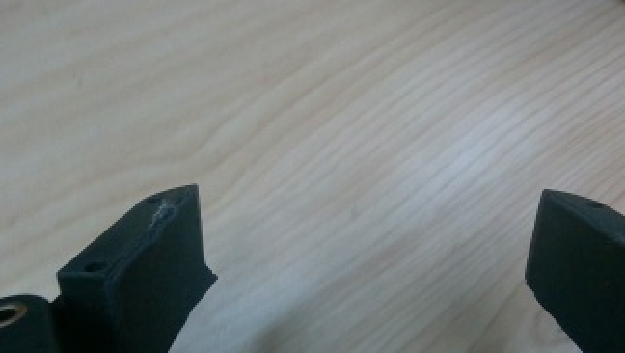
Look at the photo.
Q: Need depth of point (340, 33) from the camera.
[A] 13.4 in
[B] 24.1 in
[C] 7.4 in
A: C
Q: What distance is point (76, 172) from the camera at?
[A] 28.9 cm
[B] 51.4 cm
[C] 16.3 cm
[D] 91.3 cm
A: C
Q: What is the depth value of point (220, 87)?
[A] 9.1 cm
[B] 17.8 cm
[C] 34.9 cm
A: B
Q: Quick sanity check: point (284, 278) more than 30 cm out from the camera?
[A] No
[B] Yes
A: A
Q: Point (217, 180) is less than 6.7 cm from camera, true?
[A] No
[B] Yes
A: A
